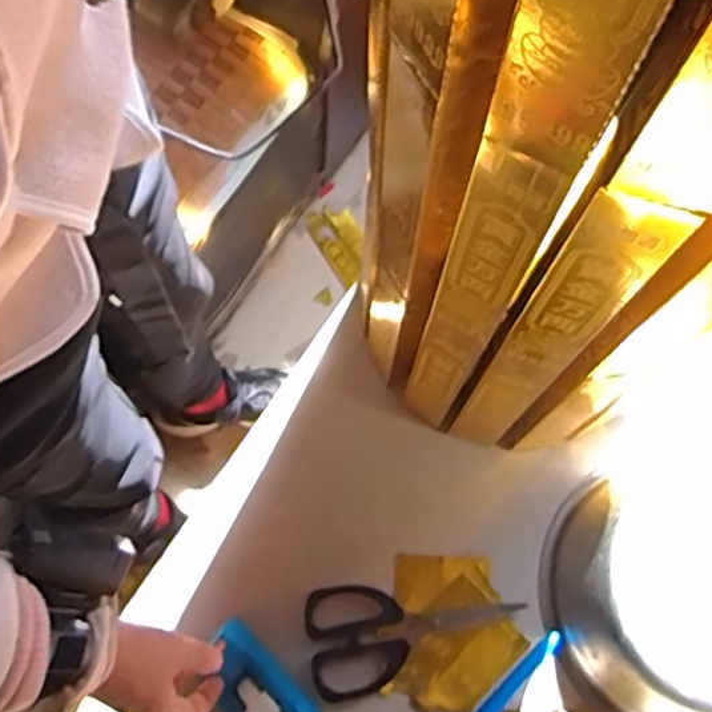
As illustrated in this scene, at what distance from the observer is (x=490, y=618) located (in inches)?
26.67

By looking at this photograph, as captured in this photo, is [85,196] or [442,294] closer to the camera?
[85,196]

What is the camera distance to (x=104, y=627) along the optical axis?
49.2 centimetres

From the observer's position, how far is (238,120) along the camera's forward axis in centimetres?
109.1

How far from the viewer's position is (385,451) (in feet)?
2.42

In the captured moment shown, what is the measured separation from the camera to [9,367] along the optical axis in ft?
1.37

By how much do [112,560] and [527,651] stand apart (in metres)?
0.38

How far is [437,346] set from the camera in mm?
564

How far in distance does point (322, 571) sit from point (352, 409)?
15.4 centimetres

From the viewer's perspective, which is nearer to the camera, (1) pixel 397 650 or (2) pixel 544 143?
(2) pixel 544 143

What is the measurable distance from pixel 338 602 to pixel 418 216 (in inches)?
15.72

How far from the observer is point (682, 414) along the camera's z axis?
0.75m

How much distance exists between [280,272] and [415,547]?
76.6 centimetres

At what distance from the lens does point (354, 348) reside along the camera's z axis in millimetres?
759

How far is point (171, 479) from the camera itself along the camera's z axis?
48.28 inches

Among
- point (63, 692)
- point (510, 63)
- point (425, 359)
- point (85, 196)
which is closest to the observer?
point (510, 63)

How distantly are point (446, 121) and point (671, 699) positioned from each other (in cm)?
52.3

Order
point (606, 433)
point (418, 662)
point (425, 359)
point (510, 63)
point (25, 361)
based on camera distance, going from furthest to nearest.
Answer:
point (606, 433)
point (418, 662)
point (425, 359)
point (25, 361)
point (510, 63)

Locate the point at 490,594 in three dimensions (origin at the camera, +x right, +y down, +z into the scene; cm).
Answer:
(11.9, 20.9, 68.6)

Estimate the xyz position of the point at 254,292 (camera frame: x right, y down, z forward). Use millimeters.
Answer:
(-179, -114, 1351)

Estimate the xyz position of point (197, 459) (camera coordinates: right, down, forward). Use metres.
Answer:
(-0.256, 0.167, 1.246)

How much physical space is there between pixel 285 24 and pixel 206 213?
315 mm

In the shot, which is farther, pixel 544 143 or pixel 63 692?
pixel 63 692
